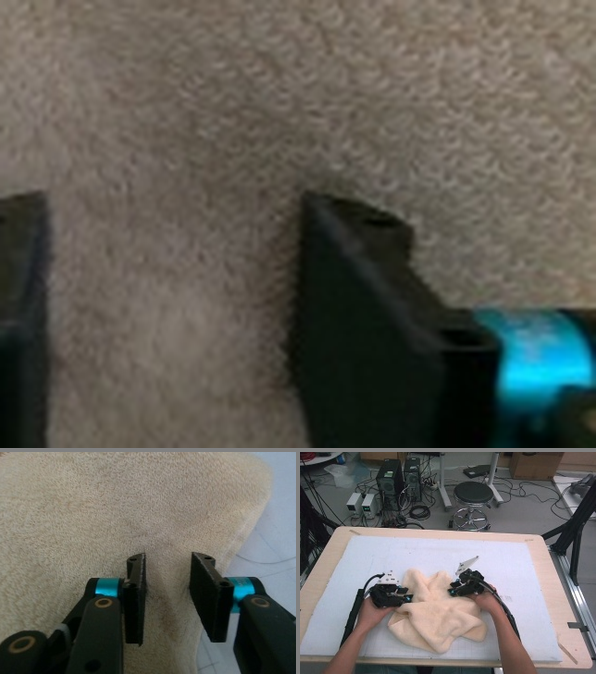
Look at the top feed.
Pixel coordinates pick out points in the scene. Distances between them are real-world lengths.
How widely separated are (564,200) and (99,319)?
0.06 metres

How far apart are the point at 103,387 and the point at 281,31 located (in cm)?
4.8

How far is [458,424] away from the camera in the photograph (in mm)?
79

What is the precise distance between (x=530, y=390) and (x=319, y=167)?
42 mm

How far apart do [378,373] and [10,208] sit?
41 millimetres

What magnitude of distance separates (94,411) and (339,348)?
1.06 inches

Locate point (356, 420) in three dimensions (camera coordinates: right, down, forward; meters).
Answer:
(0.005, 0.019, 0.090)

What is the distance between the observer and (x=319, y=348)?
0.10 metres

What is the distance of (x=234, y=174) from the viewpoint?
114 millimetres

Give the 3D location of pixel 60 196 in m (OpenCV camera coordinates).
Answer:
(-0.028, -0.003, 0.108)

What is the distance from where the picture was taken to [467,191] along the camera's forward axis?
11.9 centimetres

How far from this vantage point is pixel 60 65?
10.9cm

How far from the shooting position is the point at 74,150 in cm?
10.9

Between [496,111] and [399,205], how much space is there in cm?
1.6

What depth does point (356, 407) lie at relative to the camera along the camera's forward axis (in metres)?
0.09

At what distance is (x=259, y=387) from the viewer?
0.346ft

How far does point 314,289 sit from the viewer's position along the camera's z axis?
0.10 metres

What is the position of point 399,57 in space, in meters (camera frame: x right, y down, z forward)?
(0.011, -0.020, 0.116)
